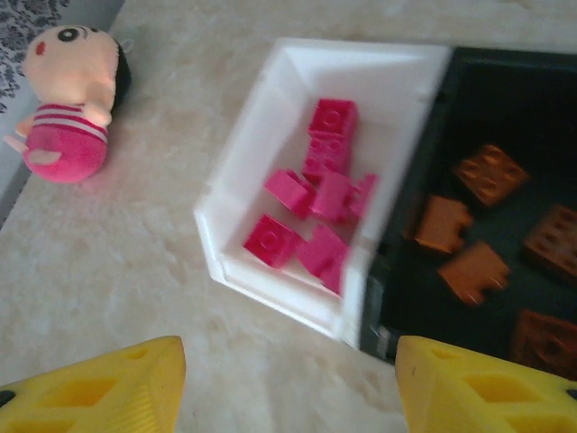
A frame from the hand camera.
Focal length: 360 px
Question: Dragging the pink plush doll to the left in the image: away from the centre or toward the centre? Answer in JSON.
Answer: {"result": "away from the centre"}

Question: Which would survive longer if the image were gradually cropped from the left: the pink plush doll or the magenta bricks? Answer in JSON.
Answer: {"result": "the magenta bricks"}

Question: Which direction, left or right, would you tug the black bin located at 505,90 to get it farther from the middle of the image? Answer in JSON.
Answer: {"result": "right"}

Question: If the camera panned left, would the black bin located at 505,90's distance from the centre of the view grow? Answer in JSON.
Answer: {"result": "yes"}

